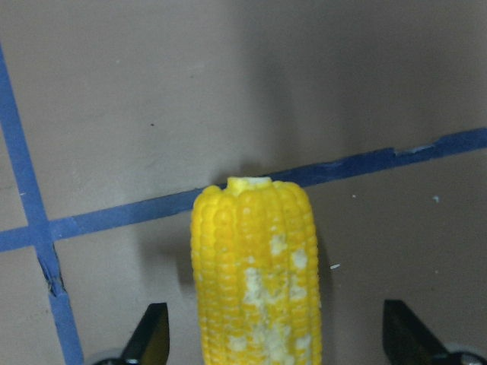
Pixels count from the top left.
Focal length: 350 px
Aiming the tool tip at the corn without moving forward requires 0.009m left and 0.037m up.
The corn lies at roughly 0.123m from the camera.
